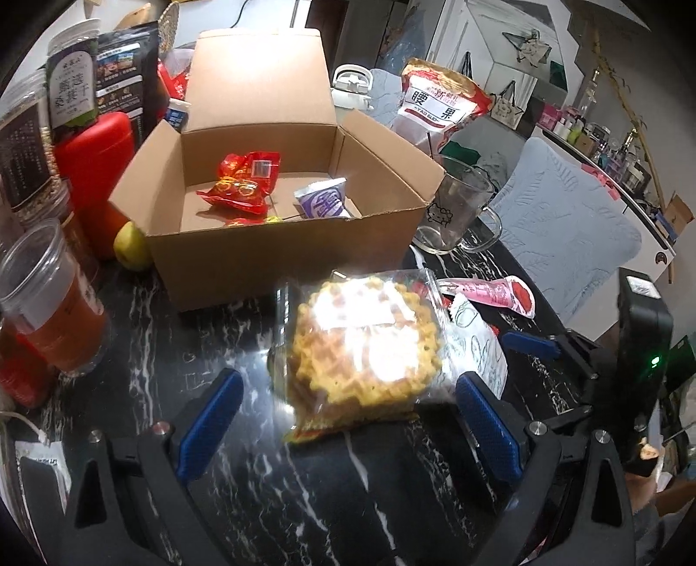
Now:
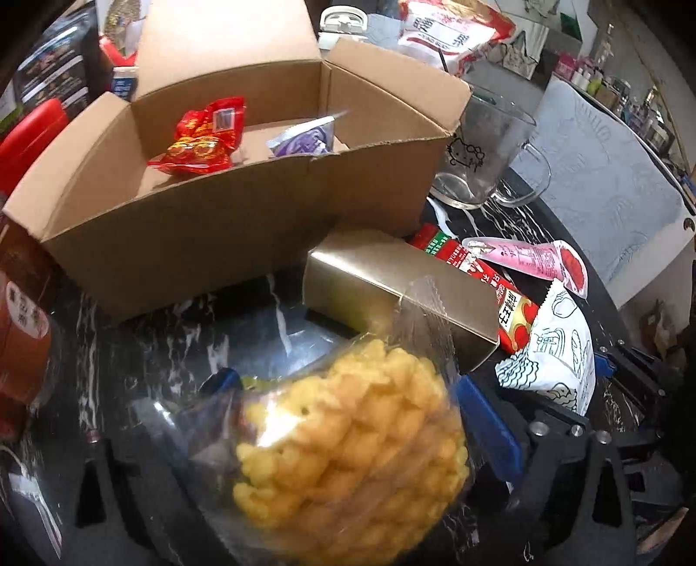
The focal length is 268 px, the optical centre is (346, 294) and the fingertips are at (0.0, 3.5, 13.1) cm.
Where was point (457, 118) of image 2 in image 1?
[433, 193]
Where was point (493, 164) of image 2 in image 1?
[459, 222]
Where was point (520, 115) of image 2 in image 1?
[484, 183]
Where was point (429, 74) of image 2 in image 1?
[416, 154]
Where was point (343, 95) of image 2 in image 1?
[351, 158]
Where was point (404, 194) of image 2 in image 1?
[394, 245]
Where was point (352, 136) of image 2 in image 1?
[358, 196]
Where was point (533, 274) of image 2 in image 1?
[488, 303]
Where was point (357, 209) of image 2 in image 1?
[362, 254]
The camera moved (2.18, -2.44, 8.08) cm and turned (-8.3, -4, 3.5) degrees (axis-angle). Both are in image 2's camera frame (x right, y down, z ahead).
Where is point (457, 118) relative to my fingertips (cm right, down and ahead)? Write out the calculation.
Match in image 1: (433, 193)
Lens distortion: too large to triangulate
Depth by eye ≈ 12.4 cm
Right of the camera ≈ 6.6 cm
Down from the camera ≈ -10.5 cm
Offset = (right, down, depth) - fingertips = (6.6, -10.5, 12.4) - (0.0, 3.5, 13.1) = (6.6, -14.0, -0.7) cm
Between the fingers? no
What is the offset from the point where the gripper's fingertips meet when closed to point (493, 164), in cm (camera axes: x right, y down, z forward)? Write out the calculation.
Match in image 1: (459, 222)
Lens distortion: too large to triangulate
Depth by eye ≈ 17.6 cm
Right of the camera ≈ 12.0 cm
Down from the camera ≈ -10.6 cm
Offset = (right, down, depth) - fingertips = (12.0, -10.6, 17.6) - (0.0, 3.5, 13.1) = (12.0, -14.1, 4.5) cm
Between the fingers? no
